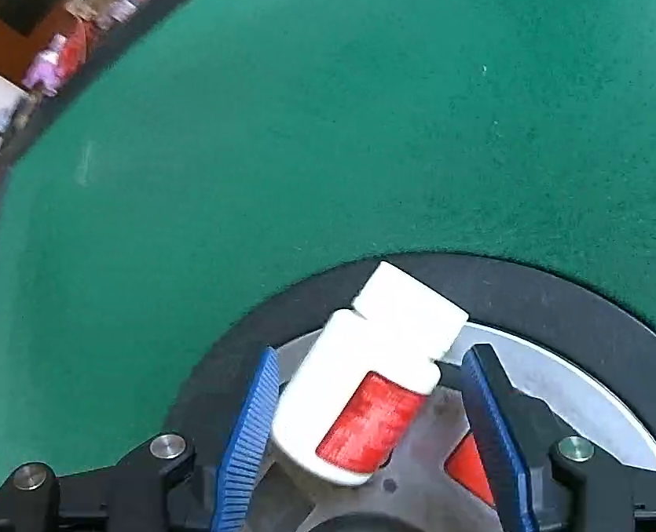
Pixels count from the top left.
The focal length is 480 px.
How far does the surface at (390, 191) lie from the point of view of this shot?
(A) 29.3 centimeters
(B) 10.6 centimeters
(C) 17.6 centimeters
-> C
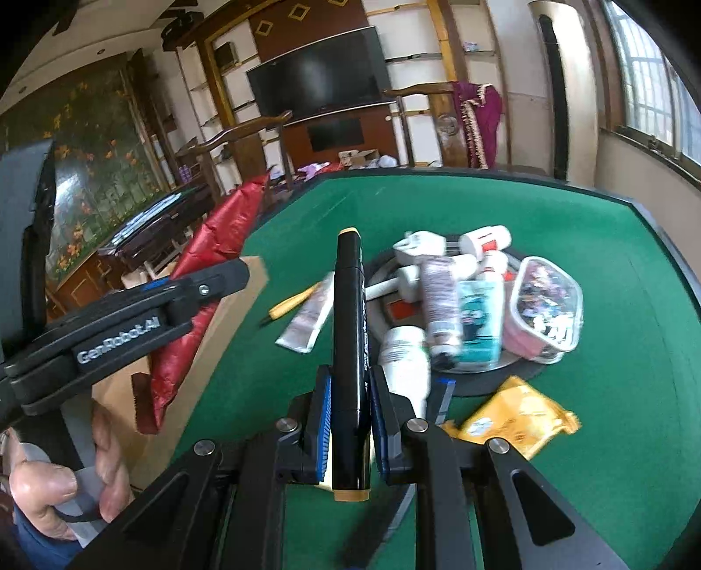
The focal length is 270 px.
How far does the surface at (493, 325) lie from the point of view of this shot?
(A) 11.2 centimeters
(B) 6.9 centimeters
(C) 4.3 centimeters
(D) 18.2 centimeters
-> D
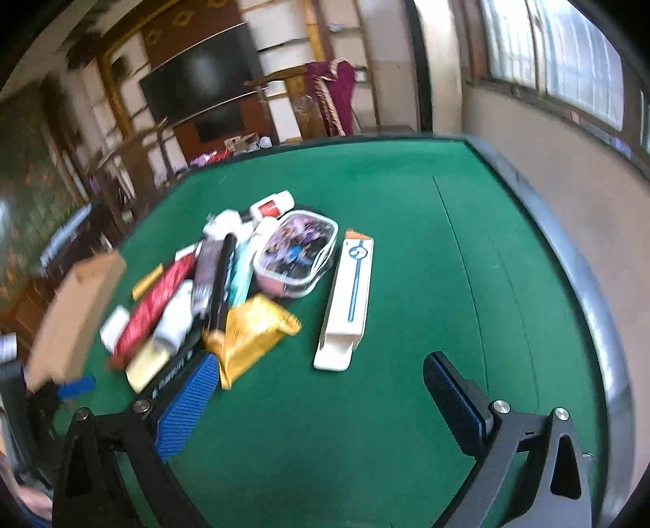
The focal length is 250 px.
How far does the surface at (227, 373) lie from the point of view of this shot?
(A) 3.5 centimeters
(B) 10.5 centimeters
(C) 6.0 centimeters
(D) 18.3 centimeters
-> D
